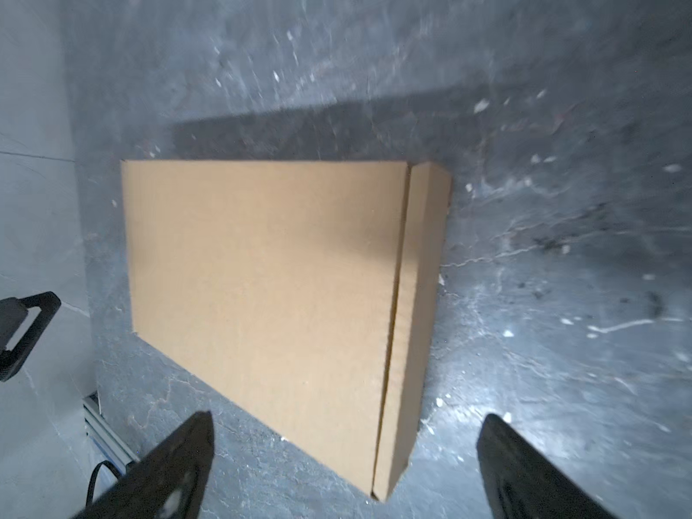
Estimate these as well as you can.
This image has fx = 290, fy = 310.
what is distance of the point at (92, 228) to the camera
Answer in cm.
46.0
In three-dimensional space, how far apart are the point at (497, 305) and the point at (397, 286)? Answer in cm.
6.3
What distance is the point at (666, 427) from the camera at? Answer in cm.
12.8
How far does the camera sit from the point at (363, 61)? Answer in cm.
18.4
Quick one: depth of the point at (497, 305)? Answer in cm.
15.9
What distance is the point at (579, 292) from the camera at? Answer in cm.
13.9
